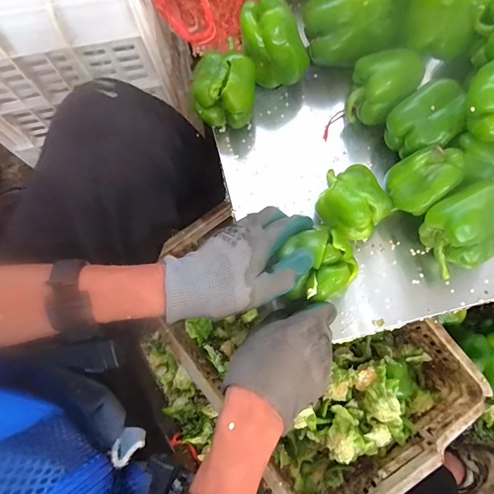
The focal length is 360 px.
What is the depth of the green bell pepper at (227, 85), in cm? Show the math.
Opposite edges: (219, 52), (219, 129)
True span: about 9.9 cm
Span in the image = 129 - 52 = 77 px
Distance from the camera = focal length * true span / span in the image = 360 * 9.9 / 77 = 46.3 cm
